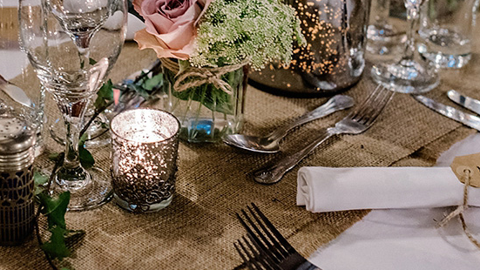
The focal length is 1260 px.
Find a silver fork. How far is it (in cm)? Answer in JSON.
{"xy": [340, 127], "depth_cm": 101.0}
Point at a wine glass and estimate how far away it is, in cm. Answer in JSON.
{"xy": [74, 51], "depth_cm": 89.0}
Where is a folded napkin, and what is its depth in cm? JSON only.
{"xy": [450, 189], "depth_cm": 92.1}
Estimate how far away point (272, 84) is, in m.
1.058
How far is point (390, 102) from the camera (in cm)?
105.8
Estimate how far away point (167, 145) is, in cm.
88.4
